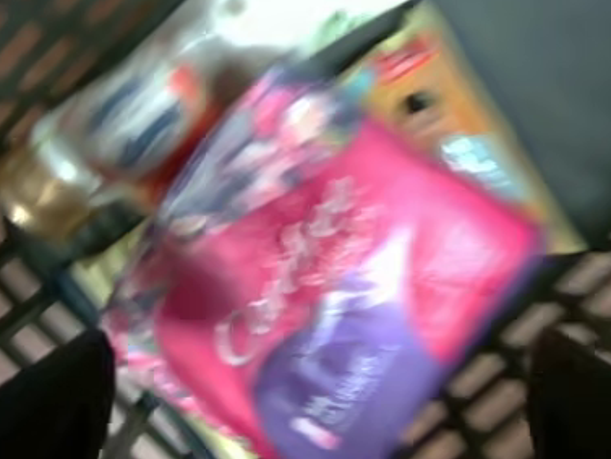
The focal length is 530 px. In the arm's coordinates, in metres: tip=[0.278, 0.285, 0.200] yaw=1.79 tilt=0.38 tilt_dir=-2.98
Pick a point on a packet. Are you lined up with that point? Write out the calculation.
Packet: pixel (321, 276)
Going straight down, the gripper lands at: (303, 252)
Offset right in the picture ≈ 0.006 m
Offset up in the picture ≈ -0.007 m
Picture right, in the arm's axes = (cos(yaw), sin(yaw)) = (cos(1.79), sin(1.79)) = (-0.217, 0.976)
Picture up, in the arm's axes = (-sin(yaw), cos(yaw)) = (-0.976, -0.217)
Move = offset right × picture right + offset up × picture up = 0.006 × (-0.217, 0.976) + (-0.007) × (-0.976, -0.217) = (0.006, 0.007) m
Goal = tip + move = (0.278, 0.285) + (0.006, 0.007) = (0.284, 0.292) m
Length of the move = √(0.006² + 0.007²) = 0.009 m
Lined up (within 0.02 m)? 0.009 < 0.02, so yes
